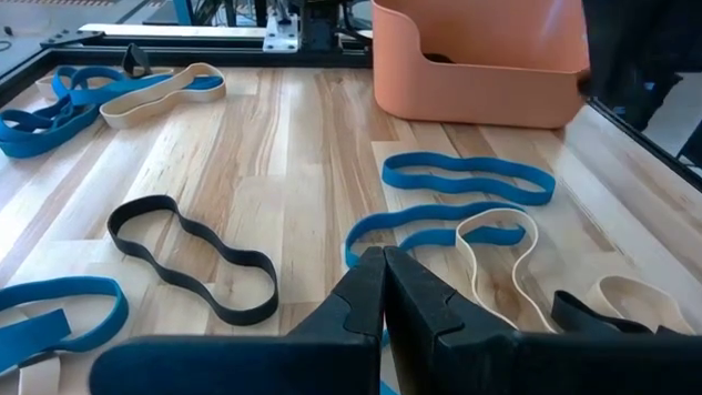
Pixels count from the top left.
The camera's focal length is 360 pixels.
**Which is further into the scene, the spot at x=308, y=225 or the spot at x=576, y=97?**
The spot at x=576, y=97 is the farther one.

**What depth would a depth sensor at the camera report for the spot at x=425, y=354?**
Estimated at 6.5 centimeters.

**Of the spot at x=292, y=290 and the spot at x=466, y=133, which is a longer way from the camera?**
My answer is the spot at x=466, y=133.

